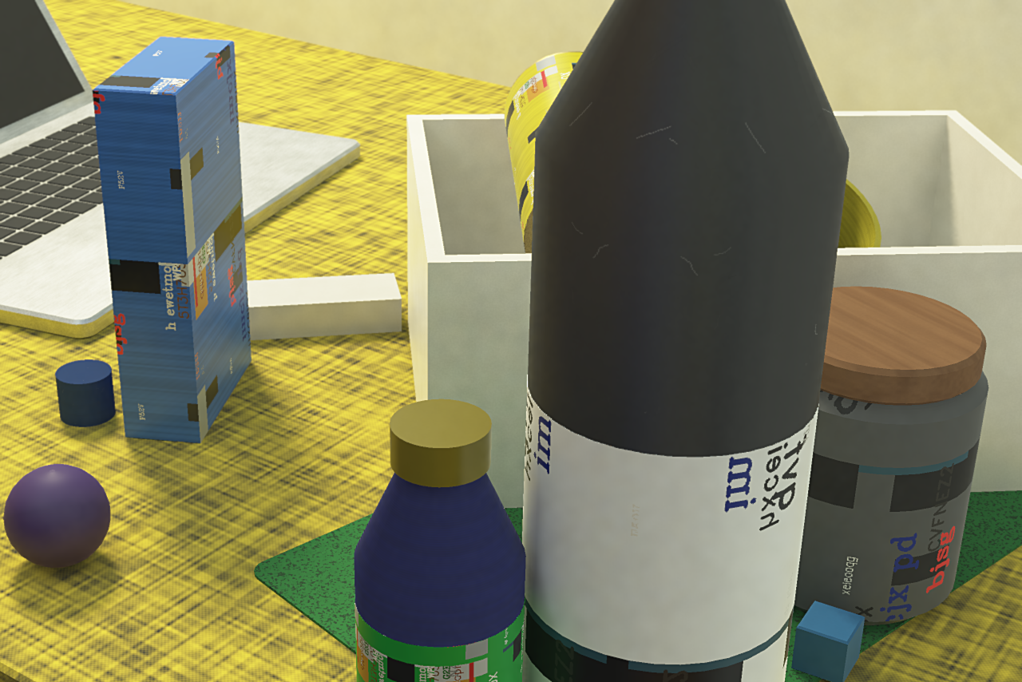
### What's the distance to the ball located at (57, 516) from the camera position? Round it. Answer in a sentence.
The ball located at (57, 516) appears at a camera distance of 0.63 m.

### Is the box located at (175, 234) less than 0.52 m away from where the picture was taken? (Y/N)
N.

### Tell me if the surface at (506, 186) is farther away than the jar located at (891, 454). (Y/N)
Y.

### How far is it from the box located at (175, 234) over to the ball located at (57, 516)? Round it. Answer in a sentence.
The box located at (175, 234) and the ball located at (57, 516) are 0.14 m apart.

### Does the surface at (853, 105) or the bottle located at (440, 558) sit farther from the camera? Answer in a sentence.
In terms of distance to the camera, between the surface at (853, 105) and the bottle located at (440, 558) the larger belongs to the surface at (853, 105).

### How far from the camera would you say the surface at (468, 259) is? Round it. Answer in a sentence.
The distance from the camera to the surface at (468, 259) comes out to 0.65 m.

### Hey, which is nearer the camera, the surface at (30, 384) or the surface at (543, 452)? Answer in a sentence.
Between the surface at (30, 384) and the surface at (543, 452), the one that comes first in depth is the surface at (543, 452).

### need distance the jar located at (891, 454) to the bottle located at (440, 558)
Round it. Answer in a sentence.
Going straight from the jar located at (891, 454) to the bottle located at (440, 558) covers 0.21 m.

